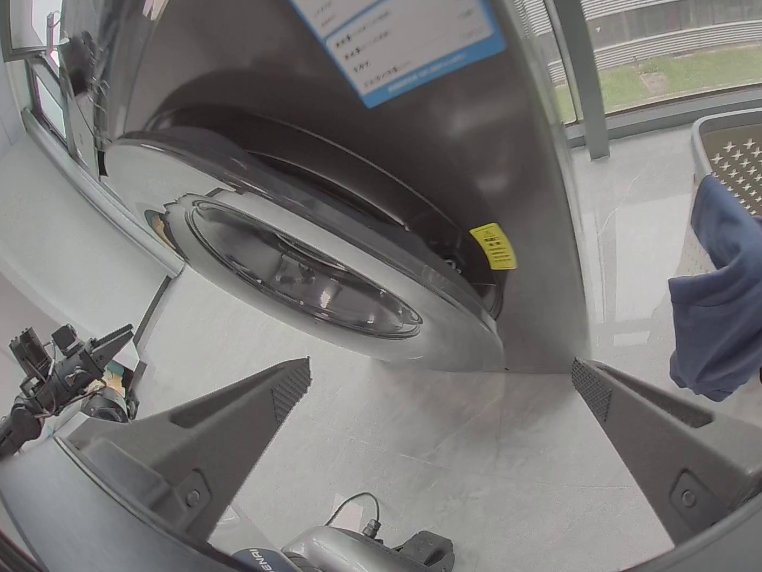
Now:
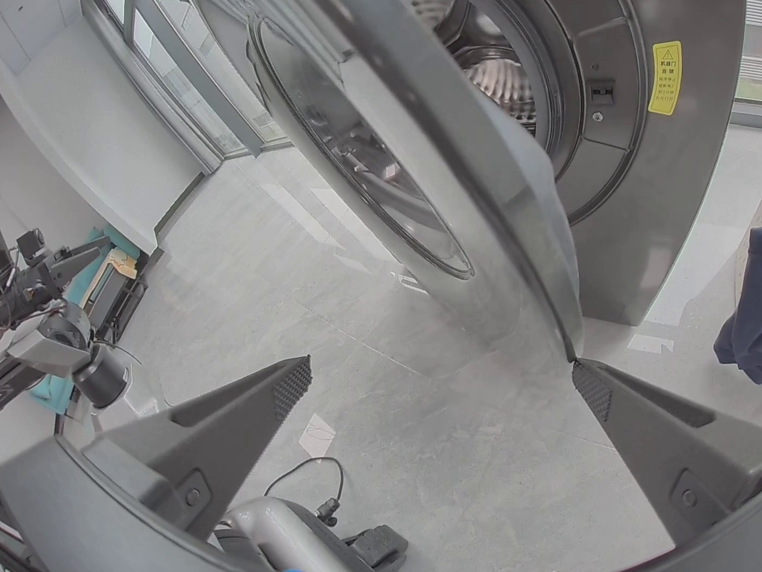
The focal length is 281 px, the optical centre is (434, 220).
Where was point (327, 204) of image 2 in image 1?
hidden
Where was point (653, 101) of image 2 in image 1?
[494, 264]
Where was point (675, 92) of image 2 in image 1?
[510, 253]
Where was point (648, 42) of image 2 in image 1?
[464, 229]
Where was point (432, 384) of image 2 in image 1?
[418, 463]
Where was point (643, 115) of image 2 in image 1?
[490, 272]
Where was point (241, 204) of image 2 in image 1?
[211, 307]
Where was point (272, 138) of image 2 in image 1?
hidden
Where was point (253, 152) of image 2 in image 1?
hidden
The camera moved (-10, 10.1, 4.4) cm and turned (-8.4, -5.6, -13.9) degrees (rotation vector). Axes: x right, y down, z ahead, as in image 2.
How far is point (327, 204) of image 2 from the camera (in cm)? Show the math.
In image 1: hidden, so can't triangulate
Depth ≈ 119.1 cm
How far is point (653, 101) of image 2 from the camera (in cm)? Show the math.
In image 1: (494, 264)
Lens distortion: too large to triangulate
Depth ≈ 16.3 cm
